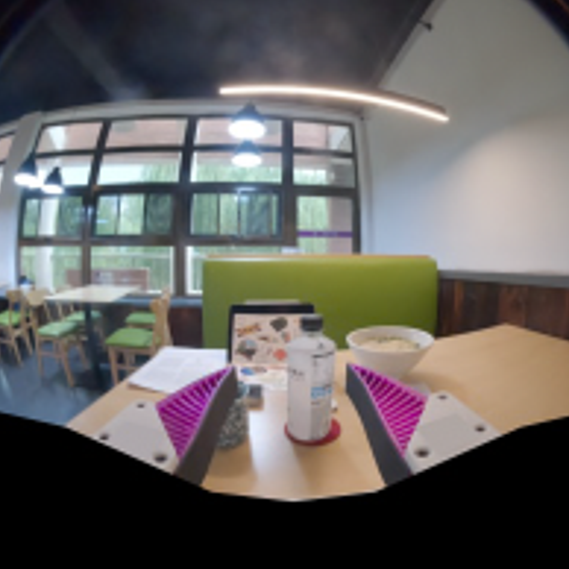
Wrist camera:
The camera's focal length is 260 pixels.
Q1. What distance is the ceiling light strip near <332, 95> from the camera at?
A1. 0.96 metres

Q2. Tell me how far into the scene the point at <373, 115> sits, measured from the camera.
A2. 2.57 metres

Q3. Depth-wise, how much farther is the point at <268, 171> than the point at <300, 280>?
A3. 1.80 metres

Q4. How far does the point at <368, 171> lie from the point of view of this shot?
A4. 3.01 metres

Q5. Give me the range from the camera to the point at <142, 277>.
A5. 2.84 metres

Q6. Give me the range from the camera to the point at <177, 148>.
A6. 2.77 metres

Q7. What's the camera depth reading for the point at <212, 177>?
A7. 2.94 metres

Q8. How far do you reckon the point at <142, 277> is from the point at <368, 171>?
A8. 3.20 metres

